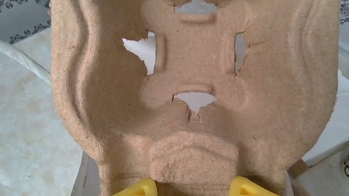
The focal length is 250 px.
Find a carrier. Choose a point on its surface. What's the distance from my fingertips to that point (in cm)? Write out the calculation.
Where the fingertips would meet: pixel (194, 193), depth ≈ 9.3 cm
Carrier: pixel (192, 40), depth ≈ 13.0 cm
Ahead = object depth - fingertip depth = 13.0 - 9.3 = 3.7 cm
Right of the fingertips ≈ -0.1 cm
Down from the fingertips ≈ -6.6 cm
Straight-line distance = sqrt(ahead^2 + right^2 + down^2) = sqrt(3.7^2 + (-0.1)^2 + (-6.6)^2) = 7.6 cm
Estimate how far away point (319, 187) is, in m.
0.393
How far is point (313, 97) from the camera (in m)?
0.087
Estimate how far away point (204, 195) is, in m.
0.089
